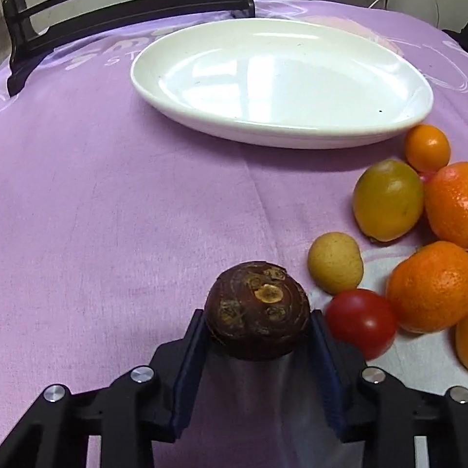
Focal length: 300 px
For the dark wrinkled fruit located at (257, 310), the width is 3.9 cm.
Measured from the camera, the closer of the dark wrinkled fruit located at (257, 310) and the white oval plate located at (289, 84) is the dark wrinkled fruit.
